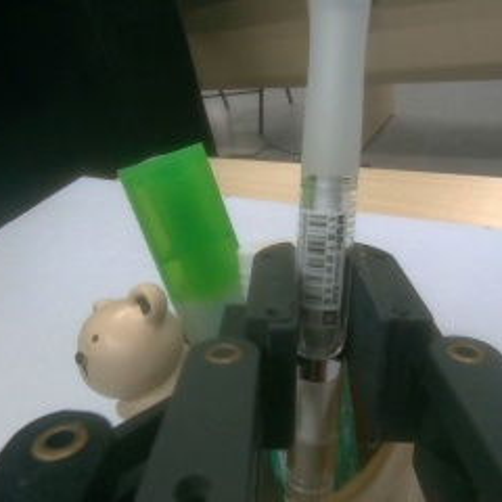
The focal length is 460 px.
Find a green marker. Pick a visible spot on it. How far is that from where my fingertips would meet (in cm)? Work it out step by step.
Where the fingertips would meet: at (315, 286), depth ≈ 11.2 cm
Green marker: at (170, 187), depth ≈ 12.0 cm
Forward = object depth − fingertip depth = 12.0 − 11.2 = 0.8 cm
Right of the fingertips ≈ -3.8 cm
Down from the fingertips ≈ -2.6 cm
Distance = √(forward² + right² + down²) = √(0.8² + (-3.8)² + (-2.6)²) = 4.7 cm
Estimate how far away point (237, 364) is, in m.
0.07
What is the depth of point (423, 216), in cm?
32.4
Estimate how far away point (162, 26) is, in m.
1.06
